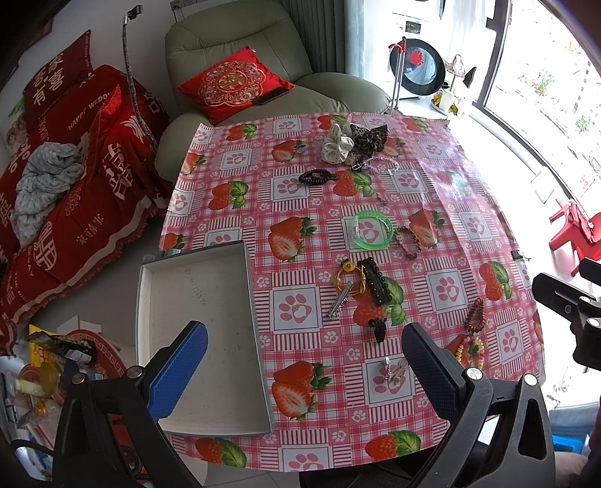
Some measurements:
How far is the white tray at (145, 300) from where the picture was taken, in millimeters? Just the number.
336
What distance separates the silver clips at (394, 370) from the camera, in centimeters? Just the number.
29
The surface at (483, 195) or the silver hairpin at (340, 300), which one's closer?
silver hairpin at (340, 300)
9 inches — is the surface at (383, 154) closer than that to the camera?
no
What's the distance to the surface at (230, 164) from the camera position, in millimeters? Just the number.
505
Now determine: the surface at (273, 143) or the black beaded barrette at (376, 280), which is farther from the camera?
surface at (273, 143)
